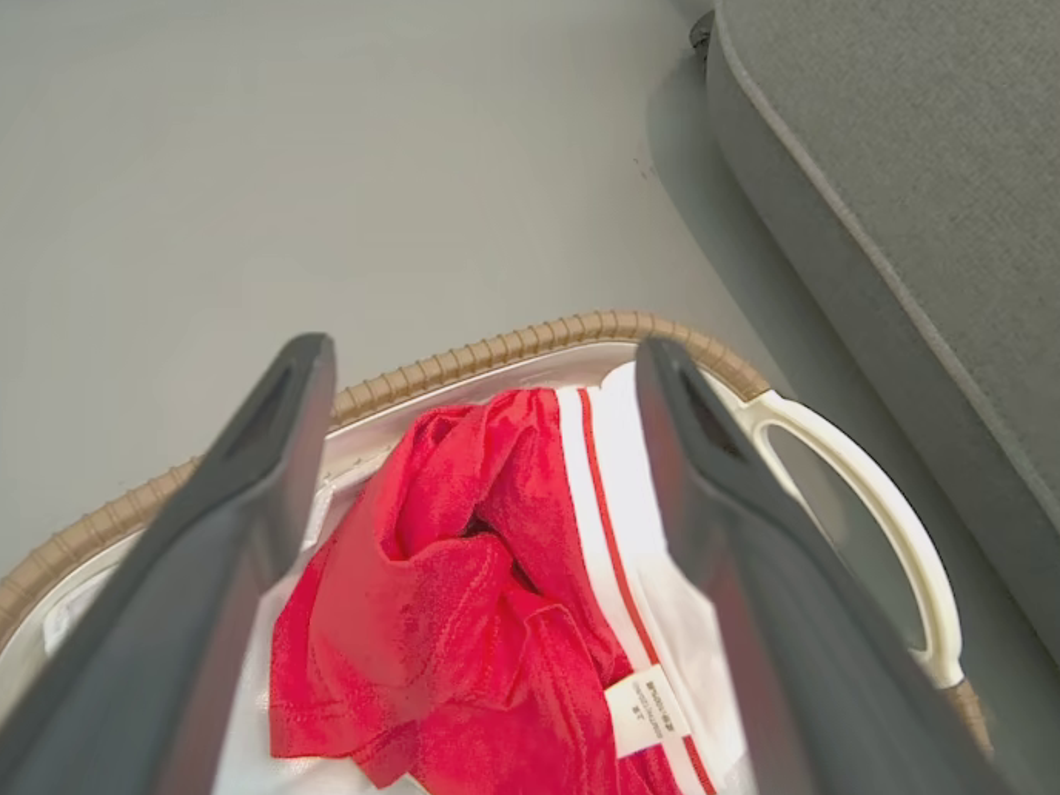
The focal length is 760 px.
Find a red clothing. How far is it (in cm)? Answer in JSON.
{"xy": [446, 649], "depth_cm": 25.4}
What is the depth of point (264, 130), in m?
0.472
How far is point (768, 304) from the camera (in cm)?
50.3
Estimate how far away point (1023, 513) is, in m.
0.358
